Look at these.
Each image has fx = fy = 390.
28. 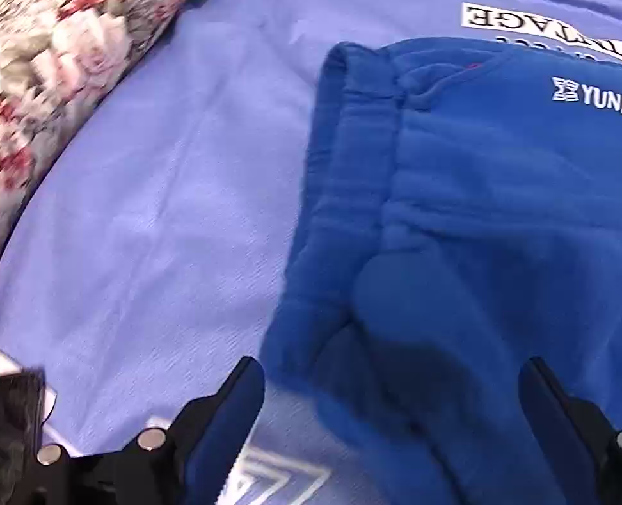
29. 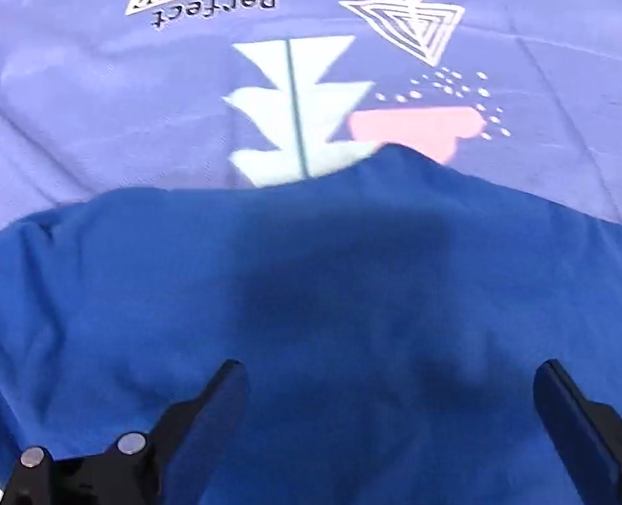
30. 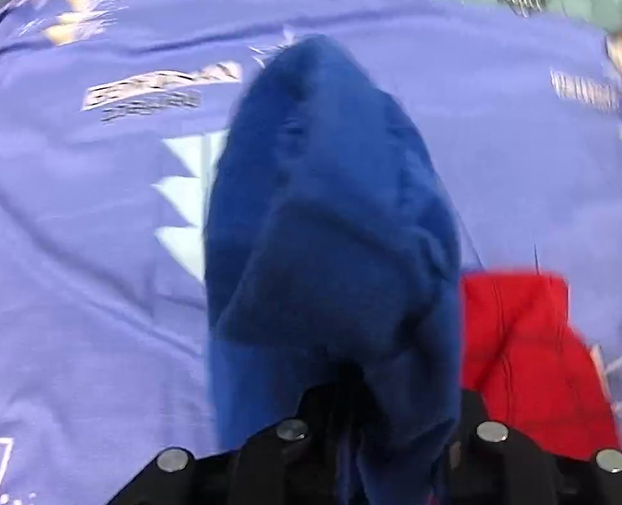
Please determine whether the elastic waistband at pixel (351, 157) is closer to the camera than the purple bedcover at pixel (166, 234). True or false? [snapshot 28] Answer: true
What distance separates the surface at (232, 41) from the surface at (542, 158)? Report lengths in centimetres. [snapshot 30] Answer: 39.2 centimetres
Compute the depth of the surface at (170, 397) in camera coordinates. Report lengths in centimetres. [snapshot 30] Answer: 23.1 centimetres
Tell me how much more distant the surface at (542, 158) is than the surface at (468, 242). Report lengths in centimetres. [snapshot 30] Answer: 7.3 centimetres
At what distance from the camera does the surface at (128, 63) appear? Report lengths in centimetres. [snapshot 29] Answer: 24.9 centimetres
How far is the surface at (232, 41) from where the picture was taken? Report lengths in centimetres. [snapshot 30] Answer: 42.4 centimetres
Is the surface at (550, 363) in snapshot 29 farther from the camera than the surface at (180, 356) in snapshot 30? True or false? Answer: false
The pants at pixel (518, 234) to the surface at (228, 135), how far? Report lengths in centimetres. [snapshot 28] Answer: 18.2 centimetres
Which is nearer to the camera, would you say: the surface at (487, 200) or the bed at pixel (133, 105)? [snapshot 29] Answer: the surface at (487, 200)
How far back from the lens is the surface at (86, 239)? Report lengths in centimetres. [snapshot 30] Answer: 28.9 centimetres
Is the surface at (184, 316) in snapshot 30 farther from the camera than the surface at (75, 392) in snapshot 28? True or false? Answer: true
